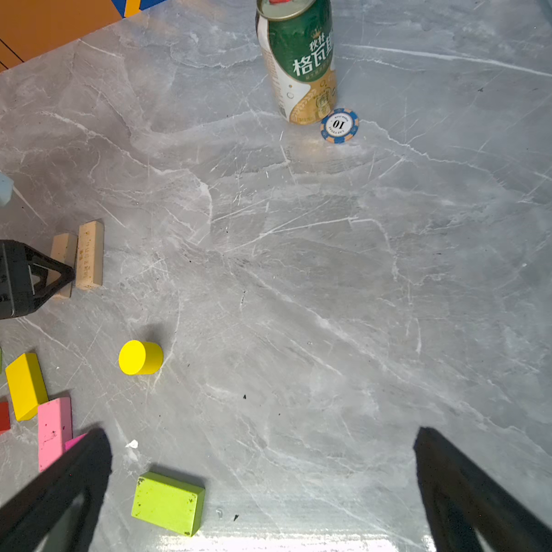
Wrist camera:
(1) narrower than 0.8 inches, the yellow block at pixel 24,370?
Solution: no
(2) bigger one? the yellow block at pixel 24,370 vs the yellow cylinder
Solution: the yellow block
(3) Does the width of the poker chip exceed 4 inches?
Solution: no
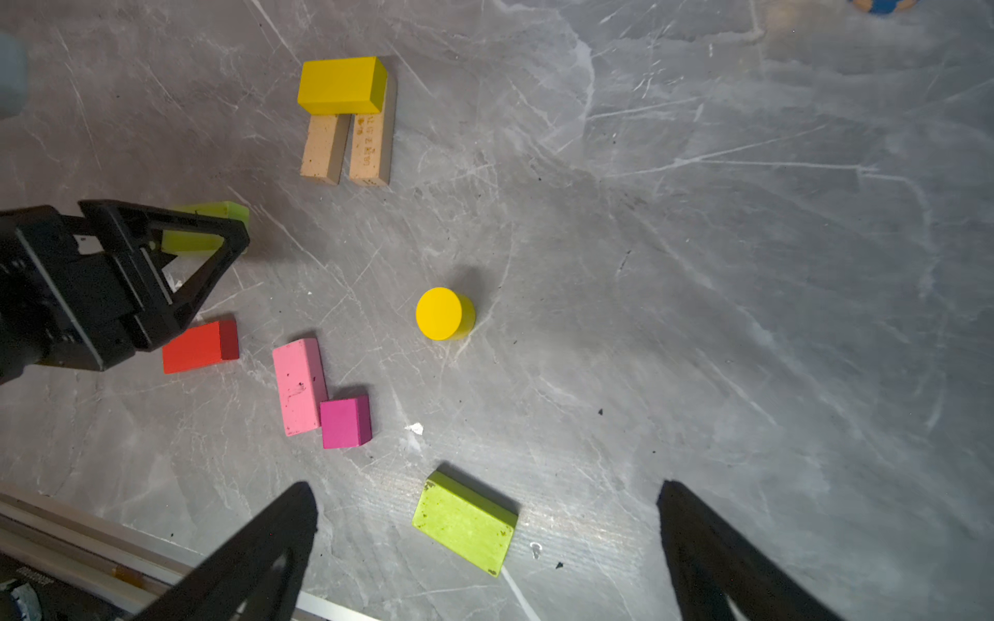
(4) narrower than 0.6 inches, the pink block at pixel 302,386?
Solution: no
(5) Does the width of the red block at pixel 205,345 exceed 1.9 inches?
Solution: no
